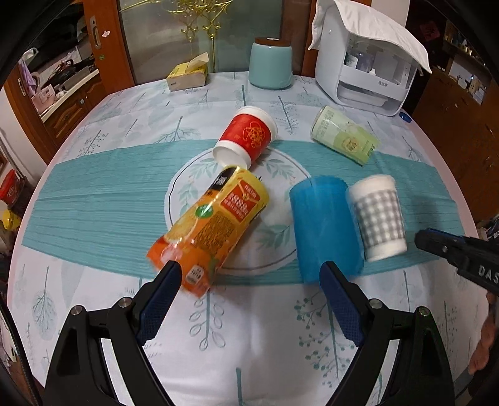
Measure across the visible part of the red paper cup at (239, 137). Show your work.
Real span: about 5.8 cm
Endpoints: (226, 127), (262, 153)
Span in pixels = sqrt((262 - 226)^2 + (153 - 127)^2) = 44 px
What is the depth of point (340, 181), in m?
0.182
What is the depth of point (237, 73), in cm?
48.2
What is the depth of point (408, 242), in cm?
20.9
